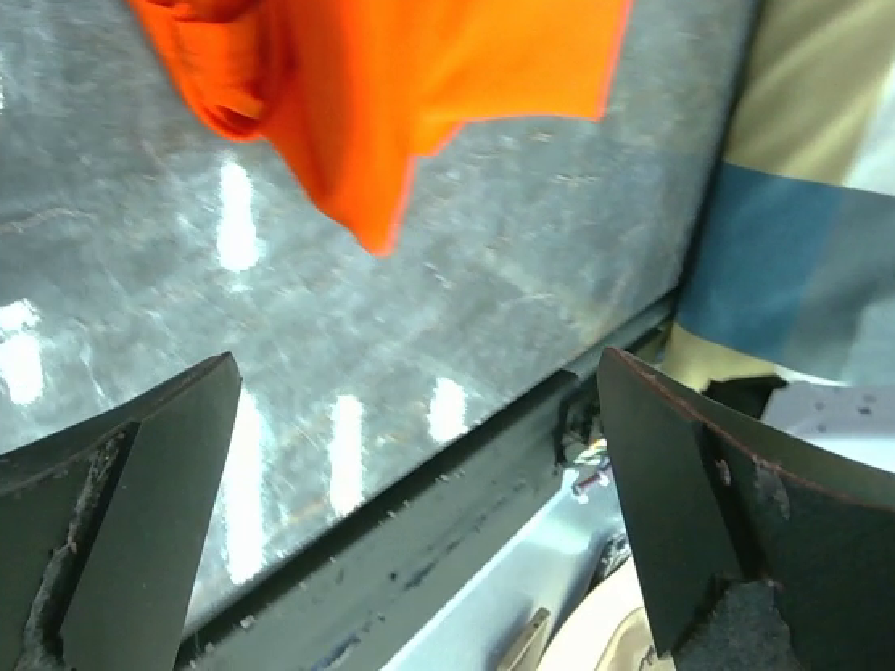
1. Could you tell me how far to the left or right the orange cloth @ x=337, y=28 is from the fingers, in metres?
Left: 0.017 m.
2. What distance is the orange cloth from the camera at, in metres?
Around 0.139 m.
